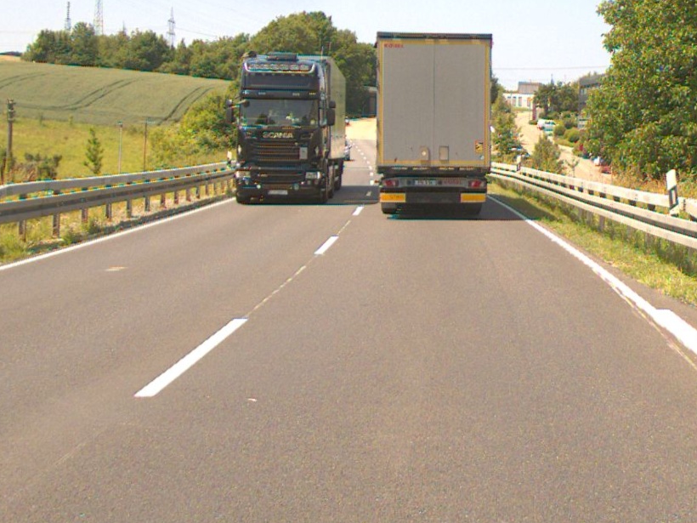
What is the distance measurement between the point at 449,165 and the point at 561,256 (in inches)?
381

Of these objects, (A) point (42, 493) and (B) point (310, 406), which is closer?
(A) point (42, 493)

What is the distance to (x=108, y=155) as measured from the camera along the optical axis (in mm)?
73110

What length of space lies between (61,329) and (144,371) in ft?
8.44

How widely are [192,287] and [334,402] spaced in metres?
7.63

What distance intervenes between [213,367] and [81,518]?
13.6 ft

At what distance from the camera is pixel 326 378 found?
9831mm

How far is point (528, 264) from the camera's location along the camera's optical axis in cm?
1885

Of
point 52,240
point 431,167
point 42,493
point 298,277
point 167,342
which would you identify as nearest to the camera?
point 42,493

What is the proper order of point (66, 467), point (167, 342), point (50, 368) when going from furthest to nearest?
point (167, 342)
point (50, 368)
point (66, 467)

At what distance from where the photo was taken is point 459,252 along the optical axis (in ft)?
70.1

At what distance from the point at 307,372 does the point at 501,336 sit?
2494 mm

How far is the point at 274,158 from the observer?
38726 millimetres

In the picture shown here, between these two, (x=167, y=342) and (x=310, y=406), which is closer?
(x=310, y=406)

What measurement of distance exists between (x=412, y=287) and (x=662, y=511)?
402 inches

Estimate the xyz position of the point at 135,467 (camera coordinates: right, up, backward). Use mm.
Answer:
(-1060, -979, -7165)

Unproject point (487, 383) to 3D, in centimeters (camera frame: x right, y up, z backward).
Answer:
(96, -81, -950)

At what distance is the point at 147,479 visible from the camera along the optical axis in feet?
22.4

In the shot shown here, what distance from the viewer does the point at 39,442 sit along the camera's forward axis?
25.5 feet

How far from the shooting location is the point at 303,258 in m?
20.5

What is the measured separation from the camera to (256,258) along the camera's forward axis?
20.5m

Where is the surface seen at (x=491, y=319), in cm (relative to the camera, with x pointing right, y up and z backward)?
(137, -53, -1313)
